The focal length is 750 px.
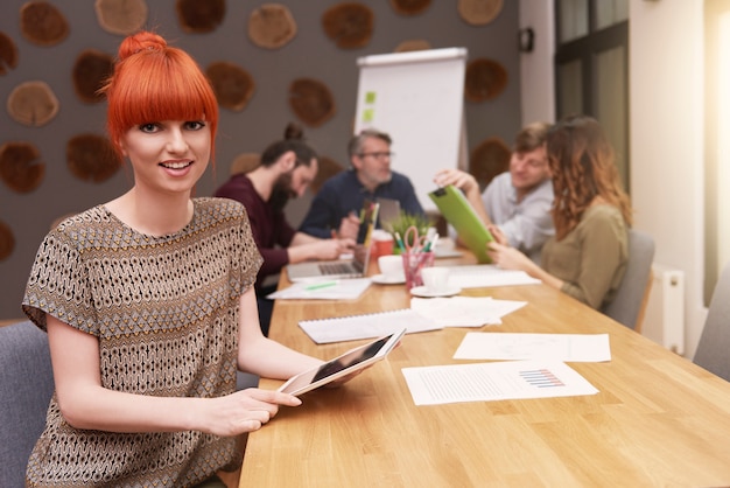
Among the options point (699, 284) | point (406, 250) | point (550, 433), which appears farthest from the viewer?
point (699, 284)

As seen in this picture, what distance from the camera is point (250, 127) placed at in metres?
5.58

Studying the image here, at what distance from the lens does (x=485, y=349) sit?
1469mm

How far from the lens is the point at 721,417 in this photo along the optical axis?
1.07 meters

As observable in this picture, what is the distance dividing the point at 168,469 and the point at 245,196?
204cm

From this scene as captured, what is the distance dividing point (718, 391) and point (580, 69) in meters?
3.85

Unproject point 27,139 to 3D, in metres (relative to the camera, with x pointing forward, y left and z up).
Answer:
(5.47, 2.46, 0.76)

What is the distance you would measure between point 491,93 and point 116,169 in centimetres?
286

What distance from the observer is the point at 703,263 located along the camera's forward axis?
3234 millimetres

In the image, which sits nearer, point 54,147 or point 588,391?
point 588,391

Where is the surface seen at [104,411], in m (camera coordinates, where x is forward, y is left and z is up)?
(1.18, 0.41, -0.26)

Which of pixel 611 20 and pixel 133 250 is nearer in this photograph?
pixel 133 250

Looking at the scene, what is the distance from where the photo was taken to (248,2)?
5484 millimetres

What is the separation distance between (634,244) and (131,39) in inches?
64.1

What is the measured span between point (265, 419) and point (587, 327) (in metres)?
0.82

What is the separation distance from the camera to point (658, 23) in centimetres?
345

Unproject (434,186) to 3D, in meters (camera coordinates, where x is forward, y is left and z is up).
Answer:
(4.73, -0.44, 0.36)

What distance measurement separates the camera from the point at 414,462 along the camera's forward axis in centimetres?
97

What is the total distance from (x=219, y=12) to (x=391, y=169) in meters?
2.03

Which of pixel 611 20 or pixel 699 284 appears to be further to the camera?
pixel 611 20

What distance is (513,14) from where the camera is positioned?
561 centimetres

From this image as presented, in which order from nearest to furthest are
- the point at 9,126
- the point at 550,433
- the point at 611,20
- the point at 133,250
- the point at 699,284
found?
the point at 550,433 → the point at 133,250 → the point at 699,284 → the point at 611,20 → the point at 9,126

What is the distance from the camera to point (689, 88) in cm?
321
